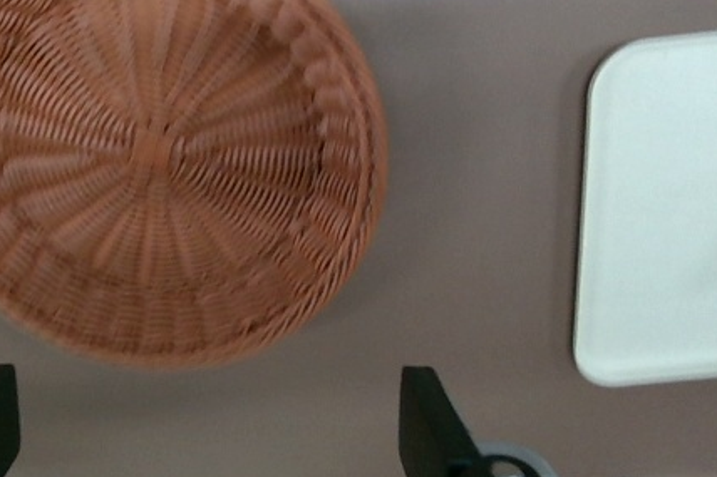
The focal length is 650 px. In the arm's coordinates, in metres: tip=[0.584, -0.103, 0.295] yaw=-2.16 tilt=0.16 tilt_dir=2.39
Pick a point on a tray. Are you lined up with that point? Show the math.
Tray: at (694, 210)
Where the gripper would land: (252, 112)
Error right in the picture ≈ 0.311 m
Error up in the picture ≈ -0.075 m
Picture right, in the arm's axes = (cos(yaw), sin(yaw)) = (cos(-2.16), sin(-2.16)) = (-0.556, -0.831)
Picture up, in the arm's axes = (-sin(yaw), cos(yaw)) = (0.831, -0.556)
Move = error right · picture right + error up · picture up = 0.311 · (-0.556, -0.831) + (-0.075) · (0.831, -0.556) = (-0.235, -0.217) m
Target = tip + move = (0.584, -0.103) + (-0.235, -0.217) = (0.349, -0.320) m
Length of the move = √((-0.235)² + (-0.217)²) = 0.320 m
Lined up (within 0.02 m)? 0.320 ≥ 0.02, so no
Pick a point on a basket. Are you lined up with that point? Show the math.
Basket: at (143, 143)
Where the gripper would land: (252, 112)
Error right in the picture ≈ -0.073 m
Error up in the picture ≈ -0.021 m
Picture right, in the arm's axes = (cos(yaw), sin(yaw)) = (cos(-2.16), sin(-2.16)) = (-0.556, -0.831)
Picture up, in the arm's axes = (-sin(yaw), cos(yaw)) = (0.831, -0.556)
Move = error right · picture right + error up · picture up = -0.073 · (-0.556, -0.831) + (-0.021) · (0.831, -0.556) = (0.023, 0.072) m
Target = tip + move = (0.584, -0.103) + (0.023, 0.072) = (0.607, -0.031) m
Length of the move = √(0.023² + 0.072²) = 0.076 m
Lined up (within 0.02 m)? 0.076 ≥ 0.02, so no
